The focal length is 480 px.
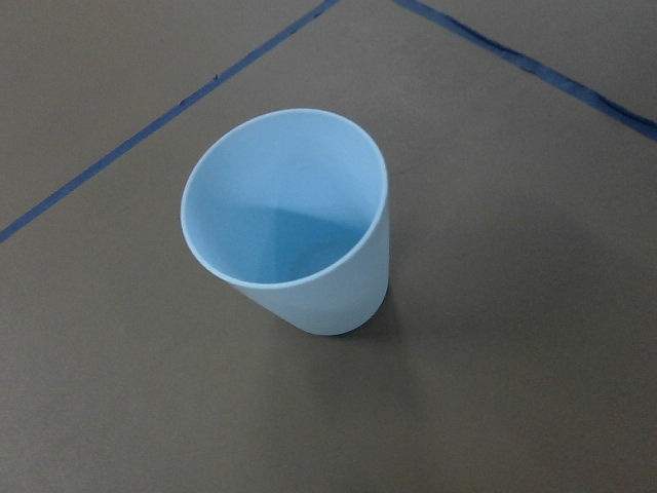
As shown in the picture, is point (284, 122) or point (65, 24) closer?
point (284, 122)

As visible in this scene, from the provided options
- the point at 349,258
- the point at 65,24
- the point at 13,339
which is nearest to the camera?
the point at 349,258

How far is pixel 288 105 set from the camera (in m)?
0.313

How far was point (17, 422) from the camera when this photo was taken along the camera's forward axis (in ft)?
0.817

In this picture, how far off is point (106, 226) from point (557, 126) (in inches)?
10.67

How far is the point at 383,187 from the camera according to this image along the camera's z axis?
0.164 meters

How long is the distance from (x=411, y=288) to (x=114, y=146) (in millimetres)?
233

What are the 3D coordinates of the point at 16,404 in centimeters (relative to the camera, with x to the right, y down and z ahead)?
(-16.7, 8.3, 25.4)

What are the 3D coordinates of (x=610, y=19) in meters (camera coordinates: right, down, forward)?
(0.168, -0.137, 0.283)

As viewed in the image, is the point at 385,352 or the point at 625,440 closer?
the point at 625,440

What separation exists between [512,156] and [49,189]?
299 mm

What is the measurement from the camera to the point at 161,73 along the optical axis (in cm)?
36.1

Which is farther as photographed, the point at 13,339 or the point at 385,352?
the point at 13,339

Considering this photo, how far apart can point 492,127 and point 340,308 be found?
14.6 centimetres

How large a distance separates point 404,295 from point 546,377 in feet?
0.231

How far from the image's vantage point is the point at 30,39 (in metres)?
0.433

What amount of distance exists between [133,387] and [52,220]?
140 mm

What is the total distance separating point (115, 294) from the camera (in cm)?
27.3

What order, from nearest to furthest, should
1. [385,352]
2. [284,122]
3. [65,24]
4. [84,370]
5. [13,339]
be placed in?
[284,122]
[385,352]
[84,370]
[13,339]
[65,24]

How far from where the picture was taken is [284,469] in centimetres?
20.8

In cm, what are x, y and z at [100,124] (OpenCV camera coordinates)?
(-16.7, -9.1, 34.8)

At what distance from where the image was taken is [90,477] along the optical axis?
8.92 inches

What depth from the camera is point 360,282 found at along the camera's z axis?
18.1cm
